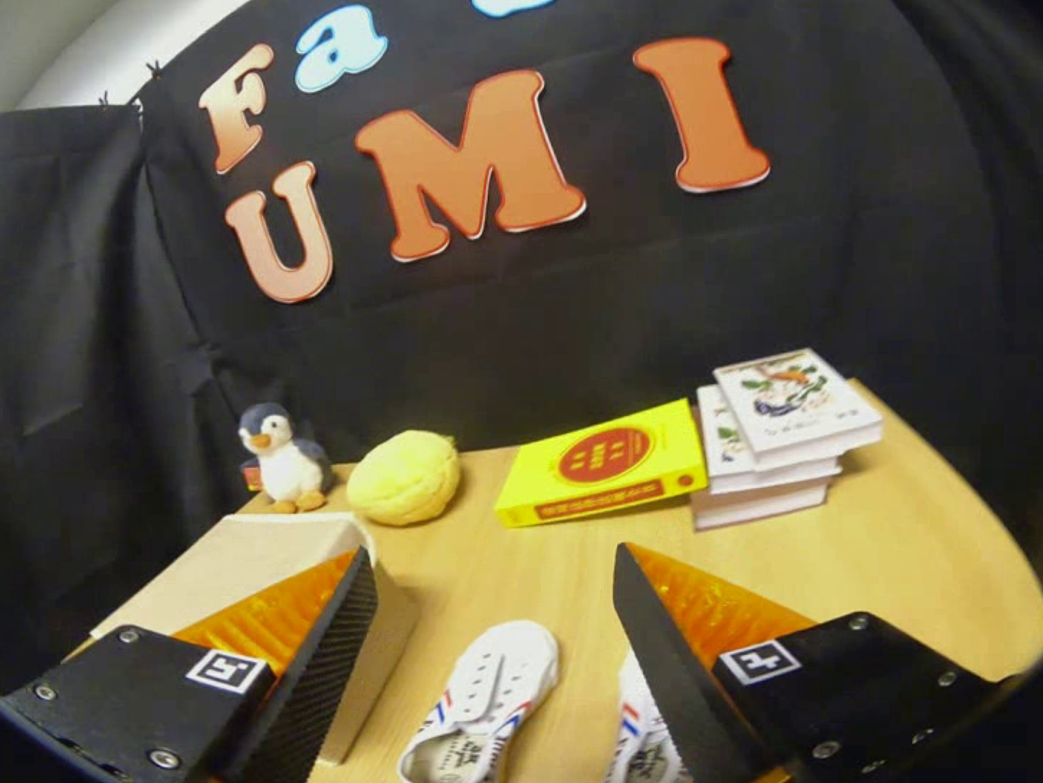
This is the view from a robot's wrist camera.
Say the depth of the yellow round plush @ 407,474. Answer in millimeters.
602
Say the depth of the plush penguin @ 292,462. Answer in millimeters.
738
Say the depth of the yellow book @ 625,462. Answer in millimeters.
530
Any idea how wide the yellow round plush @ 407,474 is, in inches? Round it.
6
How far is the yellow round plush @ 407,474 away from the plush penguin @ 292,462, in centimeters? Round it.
27
